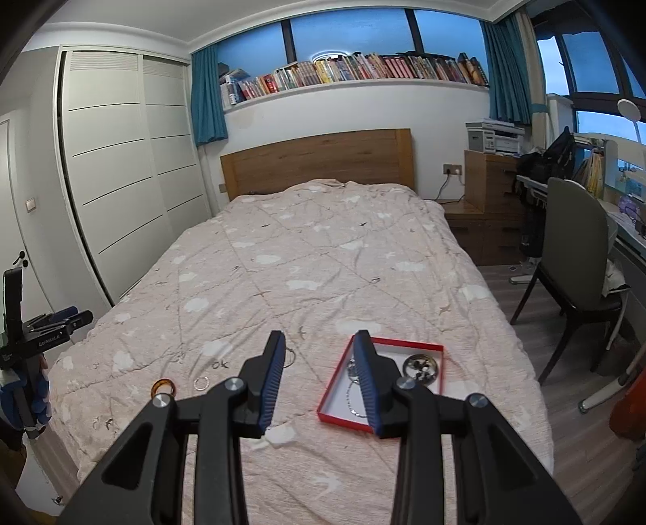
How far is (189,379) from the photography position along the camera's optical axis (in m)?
0.496

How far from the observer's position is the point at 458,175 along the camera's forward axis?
1683mm

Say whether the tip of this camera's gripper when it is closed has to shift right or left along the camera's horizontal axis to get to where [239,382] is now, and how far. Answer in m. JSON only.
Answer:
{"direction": "left", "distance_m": 0.026}

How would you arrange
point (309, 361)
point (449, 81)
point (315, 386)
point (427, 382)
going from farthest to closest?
point (449, 81) > point (309, 361) > point (315, 386) > point (427, 382)

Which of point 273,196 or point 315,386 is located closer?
point 315,386

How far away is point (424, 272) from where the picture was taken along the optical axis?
76.4 centimetres

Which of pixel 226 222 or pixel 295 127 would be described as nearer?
pixel 226 222

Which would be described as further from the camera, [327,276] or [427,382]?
[327,276]

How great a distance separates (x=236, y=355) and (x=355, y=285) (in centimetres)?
40.7

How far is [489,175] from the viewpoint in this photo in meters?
1.289

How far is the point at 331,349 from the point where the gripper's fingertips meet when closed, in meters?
0.440

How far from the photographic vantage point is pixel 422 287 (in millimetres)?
692

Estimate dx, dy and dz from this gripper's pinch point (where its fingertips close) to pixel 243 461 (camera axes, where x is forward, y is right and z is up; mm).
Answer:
(193, -134, -294)

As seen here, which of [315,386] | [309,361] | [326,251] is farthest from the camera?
[326,251]

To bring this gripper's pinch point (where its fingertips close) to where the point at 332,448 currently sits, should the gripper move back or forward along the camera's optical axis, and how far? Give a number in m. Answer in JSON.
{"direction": "forward", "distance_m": 0.208}

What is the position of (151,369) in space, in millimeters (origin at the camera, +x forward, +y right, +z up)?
(521, -456, -265)

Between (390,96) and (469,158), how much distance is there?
0.766m

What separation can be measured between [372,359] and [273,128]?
2.090 m

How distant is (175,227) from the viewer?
1.684 m

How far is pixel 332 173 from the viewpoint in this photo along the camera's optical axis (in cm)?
181.7

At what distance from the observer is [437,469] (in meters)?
0.041

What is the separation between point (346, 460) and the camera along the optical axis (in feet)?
1.029

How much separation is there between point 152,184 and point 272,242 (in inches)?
44.29

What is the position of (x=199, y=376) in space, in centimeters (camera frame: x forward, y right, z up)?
(50.6, -28.7, -24.9)

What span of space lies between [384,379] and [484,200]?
1.808 metres

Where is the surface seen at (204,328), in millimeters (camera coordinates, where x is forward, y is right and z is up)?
(656, -335, -165)

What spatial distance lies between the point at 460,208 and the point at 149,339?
6.431 ft
